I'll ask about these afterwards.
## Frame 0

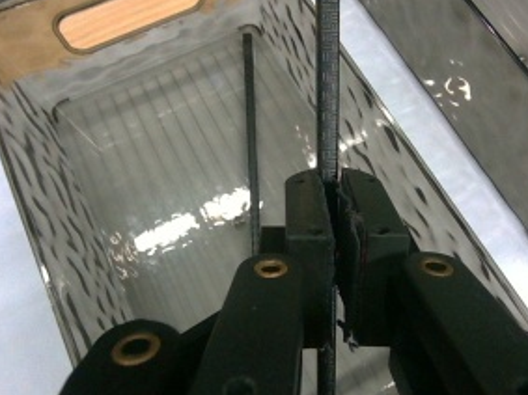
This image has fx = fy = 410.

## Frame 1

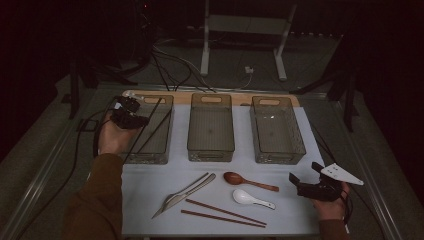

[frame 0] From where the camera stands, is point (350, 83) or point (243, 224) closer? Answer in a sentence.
Point (350, 83) is closer to the camera.

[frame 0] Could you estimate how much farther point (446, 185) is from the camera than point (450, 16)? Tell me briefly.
Roughly 3.4cm farther from the camera.

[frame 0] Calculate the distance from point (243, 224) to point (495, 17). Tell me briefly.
Looks like 23.5cm.

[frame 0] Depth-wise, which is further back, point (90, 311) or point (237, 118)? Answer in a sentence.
Point (237, 118) is further away.

